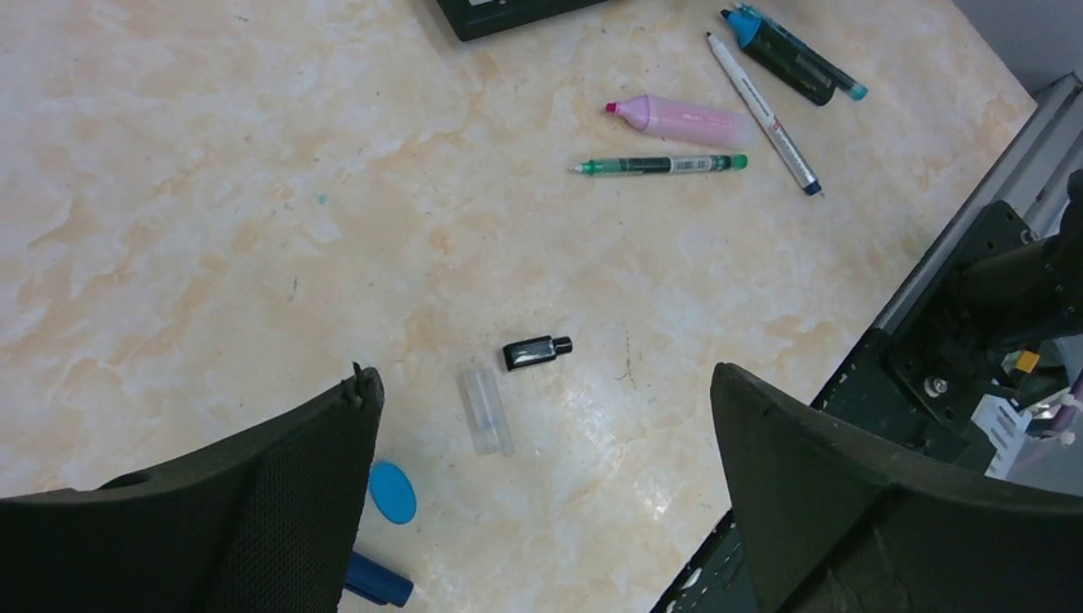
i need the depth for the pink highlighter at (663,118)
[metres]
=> I'd estimate 0.333 m.
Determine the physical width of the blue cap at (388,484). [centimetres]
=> Just about 1.5 cm.
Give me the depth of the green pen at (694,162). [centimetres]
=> Approximately 33.7 cm.
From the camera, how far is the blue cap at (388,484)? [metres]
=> Somewhere near 0.219 m.
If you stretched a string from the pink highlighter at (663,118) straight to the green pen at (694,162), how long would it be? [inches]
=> It's about 1.3 in.
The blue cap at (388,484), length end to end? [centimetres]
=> 2.6 cm, roughly.
